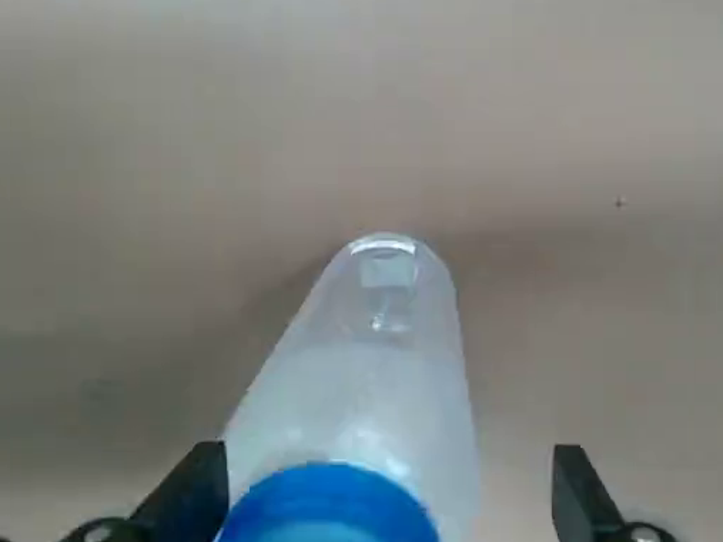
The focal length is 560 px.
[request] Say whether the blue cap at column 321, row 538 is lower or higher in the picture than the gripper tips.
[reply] lower
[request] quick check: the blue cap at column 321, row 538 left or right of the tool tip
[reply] left
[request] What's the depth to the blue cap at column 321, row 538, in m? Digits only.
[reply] 0.130
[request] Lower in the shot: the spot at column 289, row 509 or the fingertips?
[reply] the spot at column 289, row 509
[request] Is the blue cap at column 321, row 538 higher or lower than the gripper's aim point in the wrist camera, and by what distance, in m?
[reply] 0.009 down
